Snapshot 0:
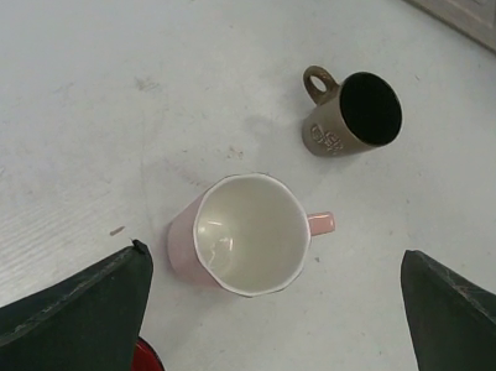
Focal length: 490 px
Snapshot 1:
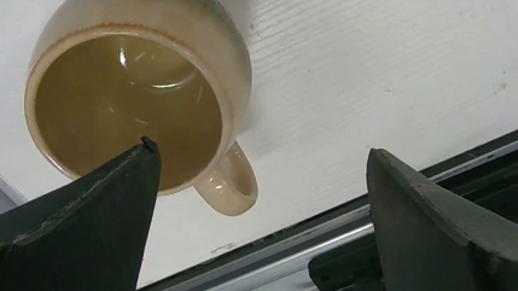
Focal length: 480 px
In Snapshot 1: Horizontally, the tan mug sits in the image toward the left.
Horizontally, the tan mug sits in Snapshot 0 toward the right.
